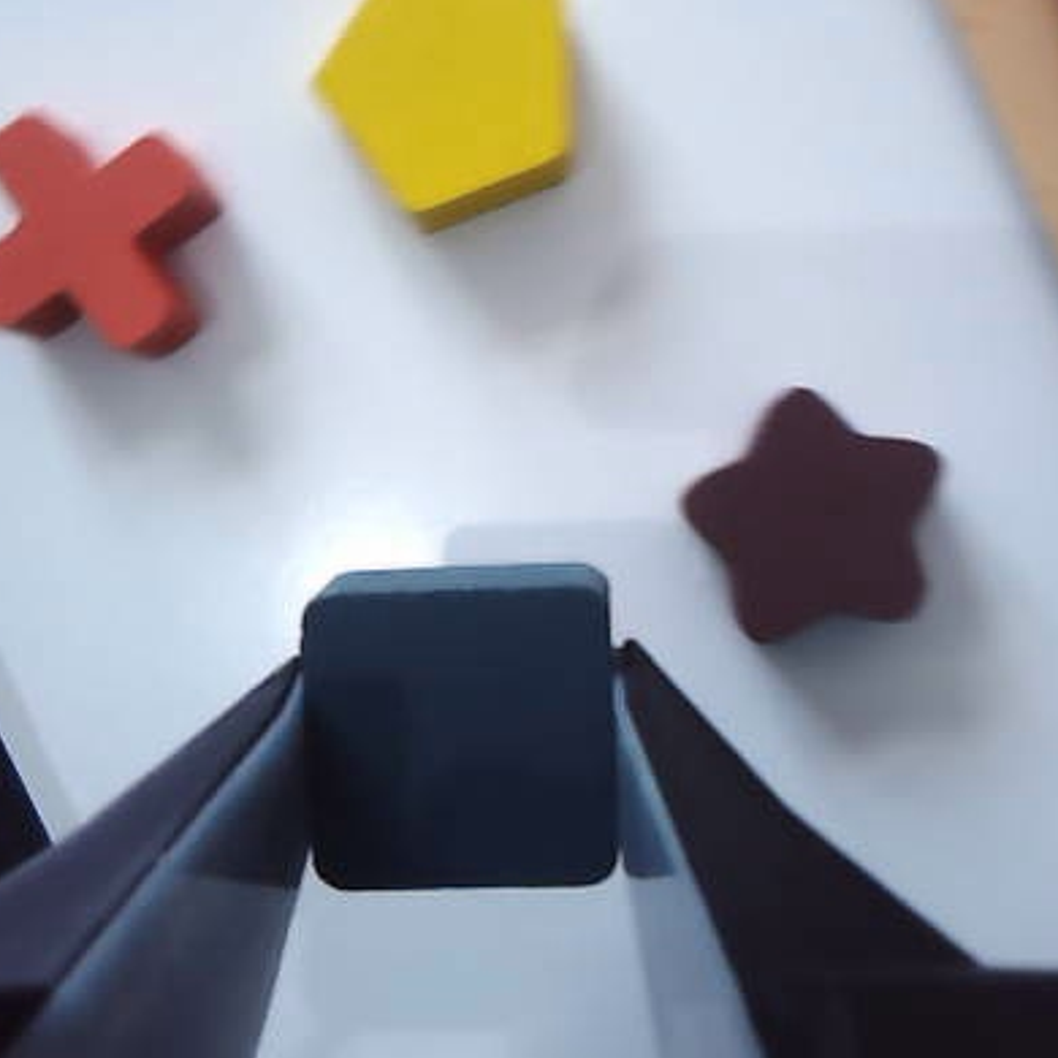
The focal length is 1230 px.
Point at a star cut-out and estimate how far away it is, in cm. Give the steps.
Position in the image: (807, 519)
Edges: (699, 529), (931, 490)
Size in pixels = sqrt((931 - 699)**2 + (529 - 490)**2) = 235 px
Physical size ~ 3.0 cm
Depth = focal length * physical size / size in pixels = 1230 * 3.0 / 235 = 15.7 cm
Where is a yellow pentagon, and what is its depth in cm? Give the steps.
Position in the image: (446, 77)
Edges: (361, 147), (562, 8)
Size in pixels = sqrt((562 - 361)**2 + (147 - 8)**2) = 244 px
Physical size ~ 3.2 cm
Depth = focal length * physical size / size in pixels = 1230 * 3.2 / 244 = 16.1 cm
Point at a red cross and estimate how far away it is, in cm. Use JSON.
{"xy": [90, 240], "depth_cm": 16.9}
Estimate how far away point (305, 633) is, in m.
0.111
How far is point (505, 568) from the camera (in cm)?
11.8
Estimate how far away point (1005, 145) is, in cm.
17.0
